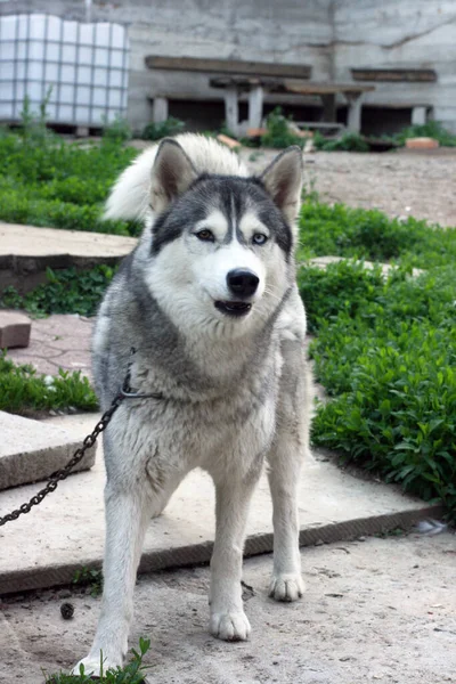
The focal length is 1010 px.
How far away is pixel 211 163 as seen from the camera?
361 centimetres

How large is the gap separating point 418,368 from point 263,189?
181 cm

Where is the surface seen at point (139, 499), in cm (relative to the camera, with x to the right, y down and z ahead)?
(-28, 49, 316)

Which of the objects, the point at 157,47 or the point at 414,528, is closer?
the point at 414,528

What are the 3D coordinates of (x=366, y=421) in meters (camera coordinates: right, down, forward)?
(0.65, 0.37, 4.75)

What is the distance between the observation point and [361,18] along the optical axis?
53.2ft

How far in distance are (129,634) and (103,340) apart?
3.24ft

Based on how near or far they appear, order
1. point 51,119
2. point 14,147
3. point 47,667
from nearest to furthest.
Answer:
1. point 47,667
2. point 14,147
3. point 51,119

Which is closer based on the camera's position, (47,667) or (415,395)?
(47,667)

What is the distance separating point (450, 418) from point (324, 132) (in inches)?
457

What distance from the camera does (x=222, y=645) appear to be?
3.30 meters

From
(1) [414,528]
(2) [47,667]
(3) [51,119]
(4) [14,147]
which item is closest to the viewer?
(2) [47,667]

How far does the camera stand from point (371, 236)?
855 cm

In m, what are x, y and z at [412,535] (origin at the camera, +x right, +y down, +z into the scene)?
(0.79, 0.83, 4.36)

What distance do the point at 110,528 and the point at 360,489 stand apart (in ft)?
5.74

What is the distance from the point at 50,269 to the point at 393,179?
5999 millimetres

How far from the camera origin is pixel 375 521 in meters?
4.31

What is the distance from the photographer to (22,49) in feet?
44.6

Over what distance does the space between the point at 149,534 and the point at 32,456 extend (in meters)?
0.60

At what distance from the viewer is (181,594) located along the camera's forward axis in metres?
3.66

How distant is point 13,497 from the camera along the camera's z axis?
404 cm

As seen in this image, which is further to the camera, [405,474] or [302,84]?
[302,84]

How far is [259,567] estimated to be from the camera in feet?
13.1
